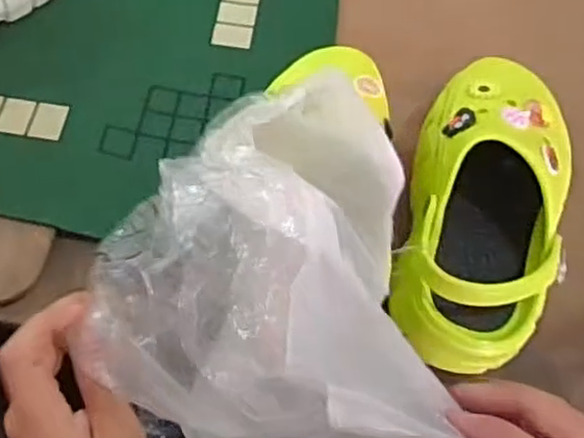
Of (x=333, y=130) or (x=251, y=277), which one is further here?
(x=333, y=130)

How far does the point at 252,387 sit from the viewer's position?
276 mm

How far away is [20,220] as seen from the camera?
1.788 ft

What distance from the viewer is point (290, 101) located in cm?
38.5

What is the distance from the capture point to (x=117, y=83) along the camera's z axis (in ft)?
2.062

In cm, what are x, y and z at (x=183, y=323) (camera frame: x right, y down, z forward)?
(-4.4, 4.3, 27.8)

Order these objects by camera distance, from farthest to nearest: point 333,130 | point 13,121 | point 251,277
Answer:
point 13,121, point 333,130, point 251,277

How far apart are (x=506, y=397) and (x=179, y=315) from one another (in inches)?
5.76

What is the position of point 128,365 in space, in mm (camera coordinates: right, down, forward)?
(-71, 64, 291)

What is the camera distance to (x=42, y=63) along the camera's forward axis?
0.623 meters

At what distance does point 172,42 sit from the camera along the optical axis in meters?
0.664

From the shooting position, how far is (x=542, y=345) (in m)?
0.547

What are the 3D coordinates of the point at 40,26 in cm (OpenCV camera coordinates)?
(-24.3, -18.6, 64.5)

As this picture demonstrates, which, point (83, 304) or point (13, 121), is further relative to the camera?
point (13, 121)

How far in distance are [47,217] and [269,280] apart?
0.324m

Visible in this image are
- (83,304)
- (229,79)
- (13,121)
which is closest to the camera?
(83,304)

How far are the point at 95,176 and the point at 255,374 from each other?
1.145 ft

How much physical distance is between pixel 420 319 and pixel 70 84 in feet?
1.220

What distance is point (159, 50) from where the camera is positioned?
655 millimetres

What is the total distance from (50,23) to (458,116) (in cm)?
39.0

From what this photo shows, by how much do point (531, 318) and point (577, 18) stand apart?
394mm

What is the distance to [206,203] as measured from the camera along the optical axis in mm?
302

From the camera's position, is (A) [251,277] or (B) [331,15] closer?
(A) [251,277]
